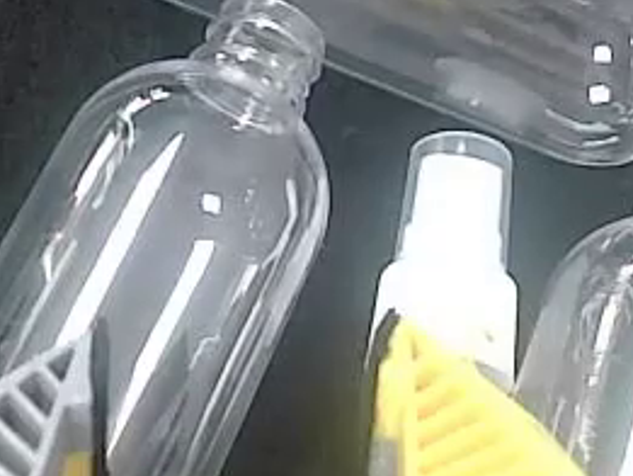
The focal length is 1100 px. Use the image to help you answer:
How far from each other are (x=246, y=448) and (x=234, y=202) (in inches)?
1.79

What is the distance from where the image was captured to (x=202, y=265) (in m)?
0.153

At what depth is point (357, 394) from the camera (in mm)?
186

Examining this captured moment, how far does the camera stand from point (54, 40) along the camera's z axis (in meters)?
0.193

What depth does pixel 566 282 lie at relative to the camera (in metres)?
0.176

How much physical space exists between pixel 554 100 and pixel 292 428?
0.068 m

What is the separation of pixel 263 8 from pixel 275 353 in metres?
0.057

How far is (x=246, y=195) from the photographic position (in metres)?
0.157

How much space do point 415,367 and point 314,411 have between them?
5.9 centimetres

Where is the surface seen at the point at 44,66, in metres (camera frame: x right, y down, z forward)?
(-0.048, -0.030, 0.191)

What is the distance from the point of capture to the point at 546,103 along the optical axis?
18.0 cm

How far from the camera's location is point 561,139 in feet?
0.603

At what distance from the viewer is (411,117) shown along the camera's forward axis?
20.5 cm

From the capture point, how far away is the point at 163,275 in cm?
15.1

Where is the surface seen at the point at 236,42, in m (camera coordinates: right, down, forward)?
(-0.012, -0.030, 0.165)

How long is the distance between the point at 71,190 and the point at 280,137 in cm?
3.1

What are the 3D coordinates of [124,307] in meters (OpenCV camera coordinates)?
(-0.026, 0.009, 0.148)

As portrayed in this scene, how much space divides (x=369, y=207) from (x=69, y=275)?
2.57 inches
